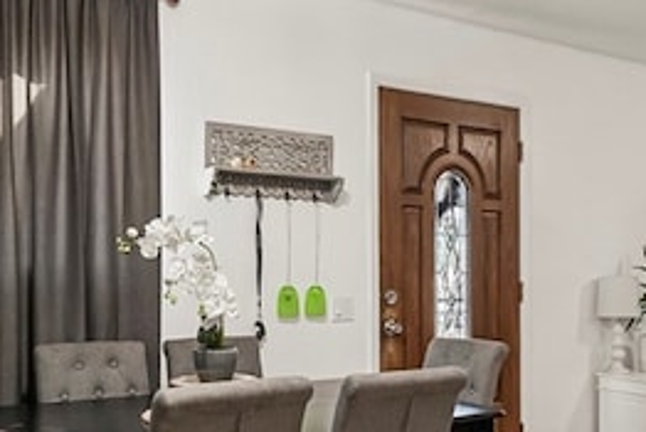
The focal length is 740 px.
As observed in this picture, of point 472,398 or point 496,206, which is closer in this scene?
point 472,398

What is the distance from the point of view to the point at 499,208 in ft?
14.0

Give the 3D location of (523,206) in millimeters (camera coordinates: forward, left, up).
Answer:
(4365, -1186, 46)

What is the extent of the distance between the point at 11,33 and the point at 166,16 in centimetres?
68

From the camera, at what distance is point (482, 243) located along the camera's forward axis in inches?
164

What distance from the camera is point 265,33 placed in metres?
3.56

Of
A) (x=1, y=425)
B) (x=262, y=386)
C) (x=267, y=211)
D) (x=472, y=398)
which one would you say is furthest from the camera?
(x=267, y=211)

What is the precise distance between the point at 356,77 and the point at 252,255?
1087 millimetres

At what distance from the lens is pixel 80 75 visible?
304 centimetres

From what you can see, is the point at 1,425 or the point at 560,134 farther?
the point at 560,134

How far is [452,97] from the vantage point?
13.6 feet

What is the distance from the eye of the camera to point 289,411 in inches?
68.1

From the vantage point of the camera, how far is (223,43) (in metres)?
3.44

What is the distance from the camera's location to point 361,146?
3.79 meters

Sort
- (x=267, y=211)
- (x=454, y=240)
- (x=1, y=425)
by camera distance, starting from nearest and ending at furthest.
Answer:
(x=1, y=425) → (x=267, y=211) → (x=454, y=240)

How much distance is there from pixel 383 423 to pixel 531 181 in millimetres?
2799

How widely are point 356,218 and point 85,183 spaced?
1355 millimetres

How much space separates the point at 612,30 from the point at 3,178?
3363 mm

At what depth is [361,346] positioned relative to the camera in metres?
3.68

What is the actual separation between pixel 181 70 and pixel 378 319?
1.53 m

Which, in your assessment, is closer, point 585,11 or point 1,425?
point 1,425

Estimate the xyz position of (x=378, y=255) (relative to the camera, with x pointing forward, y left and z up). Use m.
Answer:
(3.79, -0.29, -0.21)

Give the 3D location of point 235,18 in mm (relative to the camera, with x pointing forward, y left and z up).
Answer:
(3489, 396, 885)
